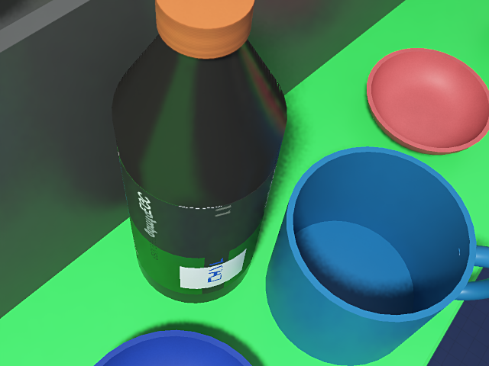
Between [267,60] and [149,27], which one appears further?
[267,60]

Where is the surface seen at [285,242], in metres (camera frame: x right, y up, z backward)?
(0.018, -0.027, -0.276)

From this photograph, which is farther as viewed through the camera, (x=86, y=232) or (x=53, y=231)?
(x=86, y=232)

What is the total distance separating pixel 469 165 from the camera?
395mm

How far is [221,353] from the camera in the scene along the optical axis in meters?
0.301

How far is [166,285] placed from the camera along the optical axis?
12.56 inches

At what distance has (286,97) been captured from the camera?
409 millimetres

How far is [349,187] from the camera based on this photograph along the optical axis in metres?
0.327

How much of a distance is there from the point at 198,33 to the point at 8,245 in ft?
0.510

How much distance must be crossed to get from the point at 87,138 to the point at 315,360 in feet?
0.546

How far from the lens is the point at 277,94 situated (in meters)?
0.228

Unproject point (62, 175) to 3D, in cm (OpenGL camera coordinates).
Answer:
(-8.1, 0.3, -27.2)

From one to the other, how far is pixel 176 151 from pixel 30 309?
0.166m

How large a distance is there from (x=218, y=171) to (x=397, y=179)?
129 millimetres

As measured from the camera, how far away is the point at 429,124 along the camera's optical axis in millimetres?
403

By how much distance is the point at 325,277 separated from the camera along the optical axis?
34.5cm

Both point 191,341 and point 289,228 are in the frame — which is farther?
point 191,341
